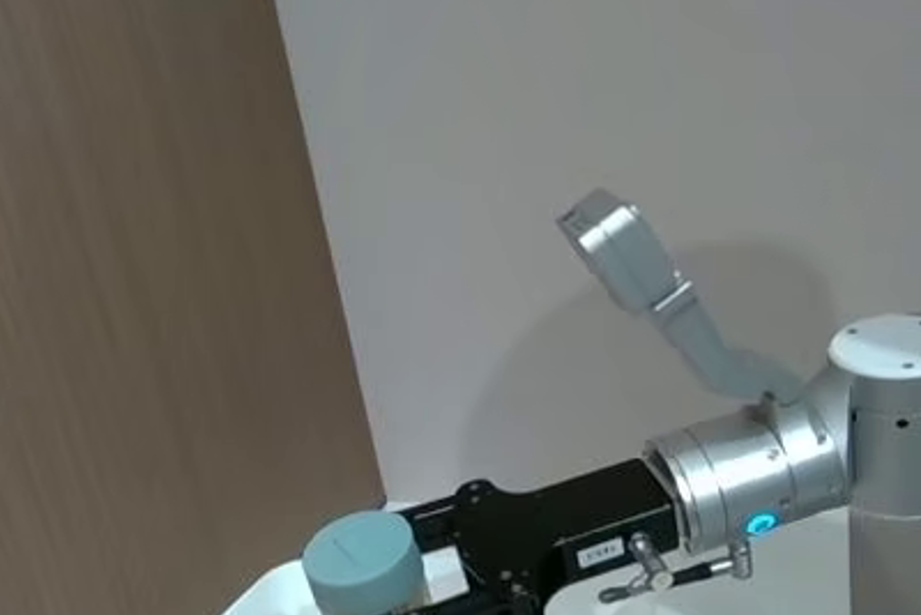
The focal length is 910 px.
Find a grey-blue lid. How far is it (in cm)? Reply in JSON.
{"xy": [360, 563], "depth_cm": 38.7}
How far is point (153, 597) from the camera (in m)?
0.698
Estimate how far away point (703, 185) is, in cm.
78.0
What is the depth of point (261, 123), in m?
0.841
